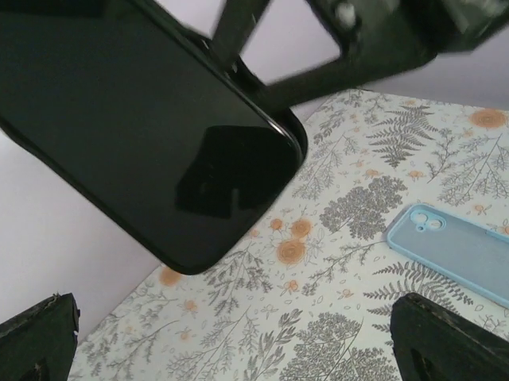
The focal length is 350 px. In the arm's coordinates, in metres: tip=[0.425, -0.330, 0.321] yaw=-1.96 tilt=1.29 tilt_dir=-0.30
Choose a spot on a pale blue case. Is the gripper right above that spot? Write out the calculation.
Pale blue case: at (493, 263)
Where the gripper would land: below the image
Gap right in the image ≈ 0.198 m
Gap up in the image ≈ 0.175 m
Image right, in the arm's axes = (cos(yaw), sin(yaw)) = (cos(-1.96), sin(-1.96)) = (-0.379, -0.925)
Image up, in the arm's axes = (-sin(yaw), cos(yaw)) = (0.925, -0.379)
Move = gap right · image right + gap up · image up = 0.198 · (-0.379, -0.925) + 0.175 · (0.925, -0.379) = (0.087, -0.249) m
Goal = tip + move = (0.425, -0.330) + (0.087, -0.249) = (0.512, -0.579) m
Length of the move = √(0.087² + (-0.249)²) = 0.264 m
Lined up (within 0.02 m)? 0.264 ≥ 0.02, so no
